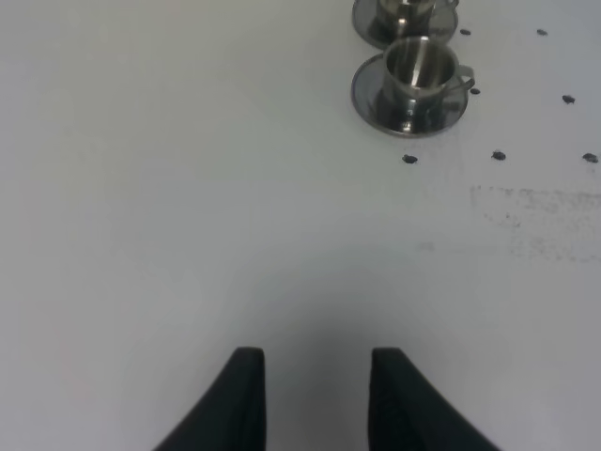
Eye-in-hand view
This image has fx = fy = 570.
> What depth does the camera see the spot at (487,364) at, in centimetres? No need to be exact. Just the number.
35
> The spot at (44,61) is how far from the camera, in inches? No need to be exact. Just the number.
20
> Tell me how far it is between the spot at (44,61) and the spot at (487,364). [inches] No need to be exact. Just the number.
17
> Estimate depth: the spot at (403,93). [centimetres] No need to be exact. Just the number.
44
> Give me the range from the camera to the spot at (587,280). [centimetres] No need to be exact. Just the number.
38
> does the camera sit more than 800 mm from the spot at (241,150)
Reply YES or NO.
NO
